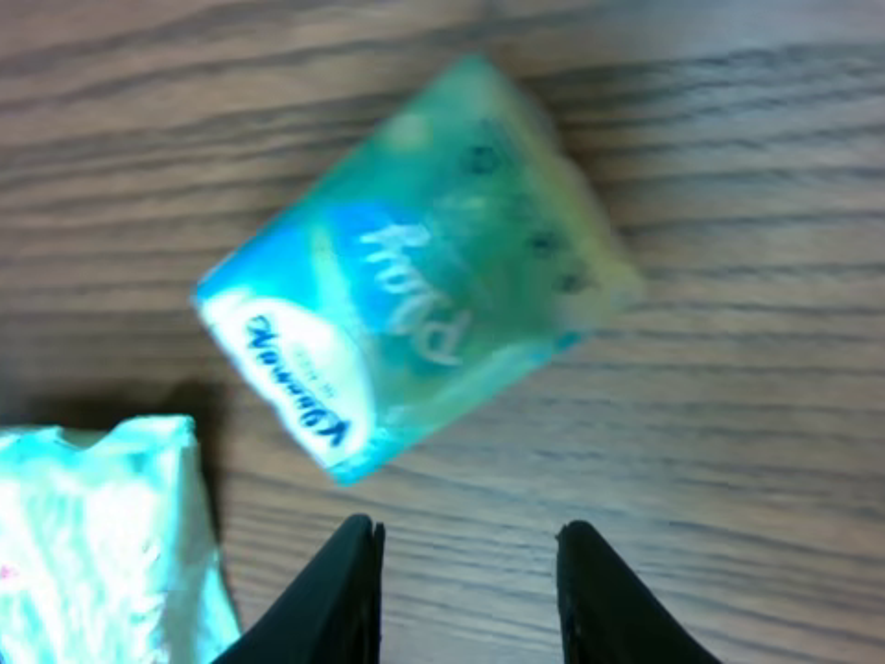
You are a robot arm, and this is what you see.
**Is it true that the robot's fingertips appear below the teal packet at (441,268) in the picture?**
Yes.

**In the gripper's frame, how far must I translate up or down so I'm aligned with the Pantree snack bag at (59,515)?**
2.5 cm down.

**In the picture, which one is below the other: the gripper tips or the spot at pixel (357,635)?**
The spot at pixel (357,635).

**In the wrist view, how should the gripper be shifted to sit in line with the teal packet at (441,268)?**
0.8 cm to the left / 3.8 cm up.

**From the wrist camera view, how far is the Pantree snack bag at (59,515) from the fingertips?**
10.7 cm.

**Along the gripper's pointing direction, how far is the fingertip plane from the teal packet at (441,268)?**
2.5 cm.

